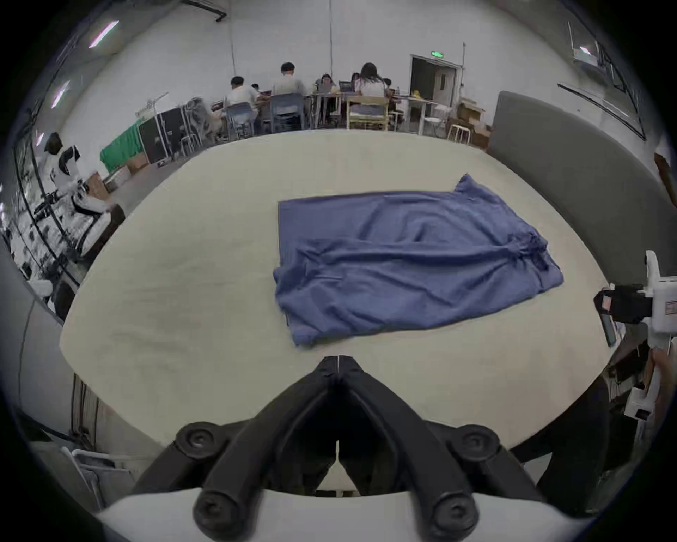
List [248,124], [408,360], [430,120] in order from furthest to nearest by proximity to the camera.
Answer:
[430,120], [248,124], [408,360]

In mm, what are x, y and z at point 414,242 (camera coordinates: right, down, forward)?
(136, -54, 345)

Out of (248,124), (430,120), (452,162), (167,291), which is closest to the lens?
(167,291)

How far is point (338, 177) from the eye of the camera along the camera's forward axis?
54.0 centimetres

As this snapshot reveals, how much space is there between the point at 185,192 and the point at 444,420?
934 mm

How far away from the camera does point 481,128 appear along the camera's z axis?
331.6cm

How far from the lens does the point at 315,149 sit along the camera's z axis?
0.75 meters

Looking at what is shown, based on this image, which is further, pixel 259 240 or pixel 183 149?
pixel 183 149

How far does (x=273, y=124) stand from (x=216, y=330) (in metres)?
3.20

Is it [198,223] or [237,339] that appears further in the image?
[198,223]

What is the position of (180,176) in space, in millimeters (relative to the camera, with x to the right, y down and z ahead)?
(-801, -485, 733)

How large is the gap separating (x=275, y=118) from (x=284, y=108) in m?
0.21

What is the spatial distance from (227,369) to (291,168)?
2.000 feet

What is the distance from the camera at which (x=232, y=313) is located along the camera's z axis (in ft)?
0.88

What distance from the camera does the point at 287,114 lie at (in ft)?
7.36

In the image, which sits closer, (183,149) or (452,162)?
(452,162)

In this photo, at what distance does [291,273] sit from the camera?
28.6 centimetres

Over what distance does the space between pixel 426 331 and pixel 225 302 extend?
29.9cm

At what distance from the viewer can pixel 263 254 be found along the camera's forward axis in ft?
1.13

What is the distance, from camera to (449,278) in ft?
0.97

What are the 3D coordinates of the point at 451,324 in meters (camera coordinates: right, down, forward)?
(0.160, 0.075, 0.250)

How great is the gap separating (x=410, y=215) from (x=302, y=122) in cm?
293.3

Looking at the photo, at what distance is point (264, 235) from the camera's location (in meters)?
0.38
